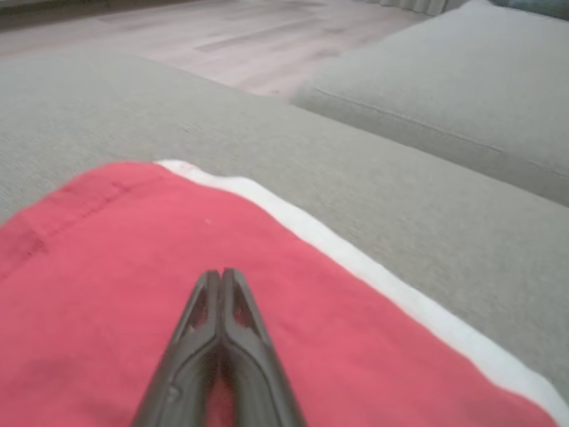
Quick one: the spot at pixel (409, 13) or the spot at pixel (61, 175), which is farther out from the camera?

The spot at pixel (409, 13)

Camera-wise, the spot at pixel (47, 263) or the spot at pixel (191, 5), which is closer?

The spot at pixel (47, 263)

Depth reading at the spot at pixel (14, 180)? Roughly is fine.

20 cm

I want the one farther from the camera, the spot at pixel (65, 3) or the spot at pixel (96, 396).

The spot at pixel (65, 3)

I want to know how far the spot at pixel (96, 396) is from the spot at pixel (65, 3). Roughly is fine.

289 cm

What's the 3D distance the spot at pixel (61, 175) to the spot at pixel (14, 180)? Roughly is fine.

3 cm

